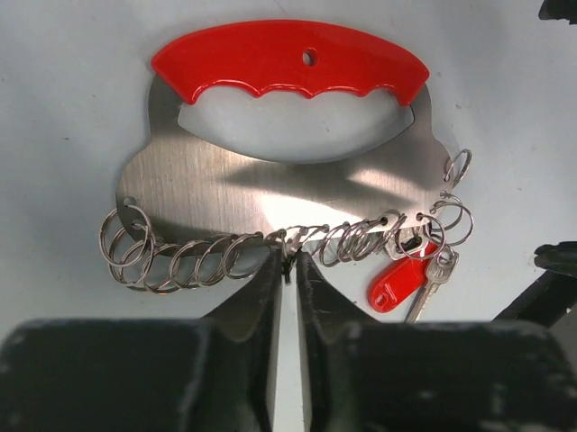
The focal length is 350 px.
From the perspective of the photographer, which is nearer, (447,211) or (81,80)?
(81,80)

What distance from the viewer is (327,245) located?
16.3cm

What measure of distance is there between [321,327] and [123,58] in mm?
112

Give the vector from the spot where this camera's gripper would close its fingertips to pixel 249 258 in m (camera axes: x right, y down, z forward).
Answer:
(-0.016, 0.000, 0.003)

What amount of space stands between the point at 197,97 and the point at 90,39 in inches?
1.51

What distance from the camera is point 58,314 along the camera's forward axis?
0.13 meters

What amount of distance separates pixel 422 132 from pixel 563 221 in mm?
140

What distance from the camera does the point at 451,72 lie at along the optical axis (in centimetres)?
17.3

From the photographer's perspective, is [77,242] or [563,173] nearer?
[77,242]

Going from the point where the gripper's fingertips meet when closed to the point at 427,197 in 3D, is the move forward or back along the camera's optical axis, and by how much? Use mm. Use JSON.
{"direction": "forward", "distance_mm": 26}

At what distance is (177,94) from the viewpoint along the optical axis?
0.419 ft

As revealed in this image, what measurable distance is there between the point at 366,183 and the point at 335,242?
0.101 ft

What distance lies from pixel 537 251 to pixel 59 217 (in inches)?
6.12

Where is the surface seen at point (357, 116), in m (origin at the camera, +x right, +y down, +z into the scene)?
(0.030, -0.046, 0.159)

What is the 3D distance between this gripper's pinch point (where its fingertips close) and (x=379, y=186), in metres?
0.06

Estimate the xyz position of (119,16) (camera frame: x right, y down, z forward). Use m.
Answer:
(-0.058, -0.069, 0.118)

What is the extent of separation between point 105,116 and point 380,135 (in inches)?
4.54

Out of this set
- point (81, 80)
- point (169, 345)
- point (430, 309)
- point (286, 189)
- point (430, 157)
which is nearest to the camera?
point (169, 345)

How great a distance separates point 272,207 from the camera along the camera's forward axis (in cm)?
14.9

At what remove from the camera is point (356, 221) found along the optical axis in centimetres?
16.4

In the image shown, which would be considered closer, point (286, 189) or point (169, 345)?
point (169, 345)

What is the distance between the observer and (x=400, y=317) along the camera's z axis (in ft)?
0.64

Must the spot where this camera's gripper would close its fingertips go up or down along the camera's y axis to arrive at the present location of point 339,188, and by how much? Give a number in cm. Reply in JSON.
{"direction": "up", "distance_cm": 3.1}

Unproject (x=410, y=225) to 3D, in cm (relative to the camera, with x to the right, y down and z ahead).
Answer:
(5.9, 0.3, 17.4)

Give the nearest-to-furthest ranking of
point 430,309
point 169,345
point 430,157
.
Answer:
point 169,345 → point 430,157 → point 430,309

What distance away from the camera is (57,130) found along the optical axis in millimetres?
118

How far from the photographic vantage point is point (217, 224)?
5.62 inches
